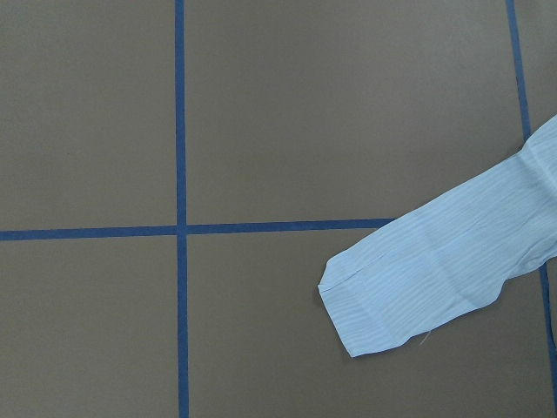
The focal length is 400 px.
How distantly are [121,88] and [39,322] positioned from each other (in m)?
0.256

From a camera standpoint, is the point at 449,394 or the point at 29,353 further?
the point at 449,394

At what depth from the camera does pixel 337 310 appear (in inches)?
16.83

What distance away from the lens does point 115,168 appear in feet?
1.404

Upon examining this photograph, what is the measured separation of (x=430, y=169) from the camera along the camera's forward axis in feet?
1.505

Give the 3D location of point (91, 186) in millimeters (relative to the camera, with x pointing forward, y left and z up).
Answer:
(423, 196, 26)

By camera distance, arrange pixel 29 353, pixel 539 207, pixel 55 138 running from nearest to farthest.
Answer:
pixel 29 353 < pixel 55 138 < pixel 539 207

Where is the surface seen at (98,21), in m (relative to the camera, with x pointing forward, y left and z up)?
(0.447, 0.199, 0.210)

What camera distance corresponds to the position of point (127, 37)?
1.468 feet

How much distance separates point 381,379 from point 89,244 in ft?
1.097

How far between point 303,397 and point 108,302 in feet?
0.725

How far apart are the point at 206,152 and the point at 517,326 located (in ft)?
1.279

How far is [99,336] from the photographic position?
40.5 cm

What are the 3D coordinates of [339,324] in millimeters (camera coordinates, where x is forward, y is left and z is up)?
(426, -64, -119)

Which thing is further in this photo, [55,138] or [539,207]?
[539,207]

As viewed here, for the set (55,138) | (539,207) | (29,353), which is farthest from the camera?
(539,207)

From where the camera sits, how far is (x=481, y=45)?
1.591ft

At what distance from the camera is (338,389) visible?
41.9 centimetres

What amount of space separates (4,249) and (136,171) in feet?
0.495

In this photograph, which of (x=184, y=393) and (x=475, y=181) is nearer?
(x=184, y=393)

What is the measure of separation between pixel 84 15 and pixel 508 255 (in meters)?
0.540

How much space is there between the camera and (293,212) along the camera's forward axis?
43.9 centimetres

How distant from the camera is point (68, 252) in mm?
413
